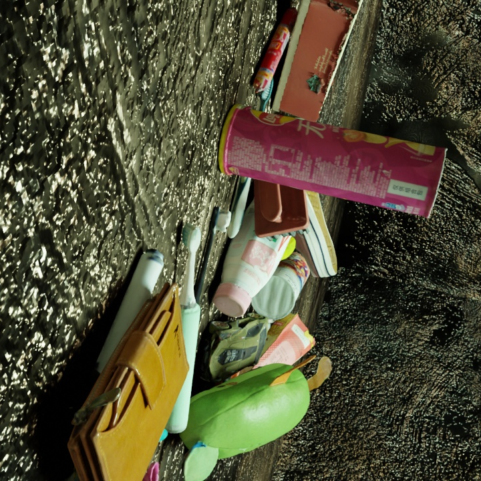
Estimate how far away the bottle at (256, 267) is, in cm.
75.2
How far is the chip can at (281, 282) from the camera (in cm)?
104.3
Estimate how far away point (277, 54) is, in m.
0.68
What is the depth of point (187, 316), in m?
0.56
